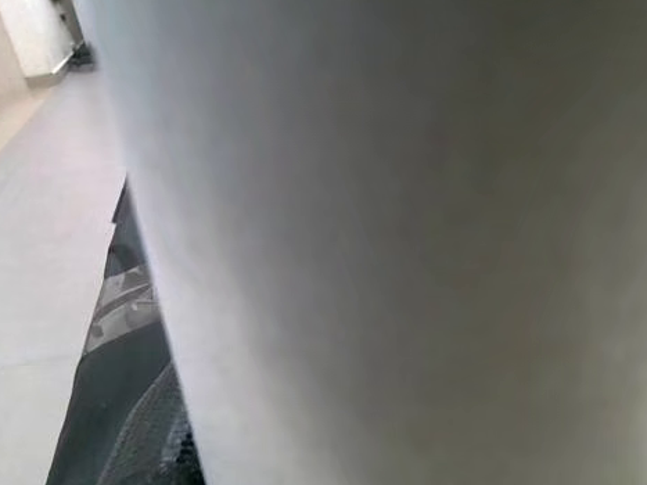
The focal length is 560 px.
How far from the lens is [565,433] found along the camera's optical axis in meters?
0.055

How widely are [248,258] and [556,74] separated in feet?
0.100

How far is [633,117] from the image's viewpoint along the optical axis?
43 mm

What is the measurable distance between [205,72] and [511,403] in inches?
1.63

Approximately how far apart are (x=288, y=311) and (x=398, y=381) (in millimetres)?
12

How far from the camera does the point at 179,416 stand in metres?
0.068

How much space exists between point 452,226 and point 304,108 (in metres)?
0.016

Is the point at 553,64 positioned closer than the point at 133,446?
Yes

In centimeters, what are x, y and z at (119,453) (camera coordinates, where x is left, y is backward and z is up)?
(2.4, -6.7, -2.5)

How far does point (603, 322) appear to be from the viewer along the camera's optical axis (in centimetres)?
5.1

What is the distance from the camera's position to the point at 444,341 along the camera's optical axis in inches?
2.00

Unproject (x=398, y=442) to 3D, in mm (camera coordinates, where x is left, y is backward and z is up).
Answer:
(-7, -56, -20)

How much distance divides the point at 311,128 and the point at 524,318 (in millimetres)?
25

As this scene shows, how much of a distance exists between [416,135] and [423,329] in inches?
0.69

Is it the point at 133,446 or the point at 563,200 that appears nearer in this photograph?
the point at 563,200

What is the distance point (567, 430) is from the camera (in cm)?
5.5

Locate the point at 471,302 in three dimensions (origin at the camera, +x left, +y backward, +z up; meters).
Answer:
(-0.013, -0.049, -0.005)

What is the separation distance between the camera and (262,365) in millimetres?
57

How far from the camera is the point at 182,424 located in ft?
0.221

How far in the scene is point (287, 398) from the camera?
0.187ft

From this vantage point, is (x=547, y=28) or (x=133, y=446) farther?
(x=133, y=446)
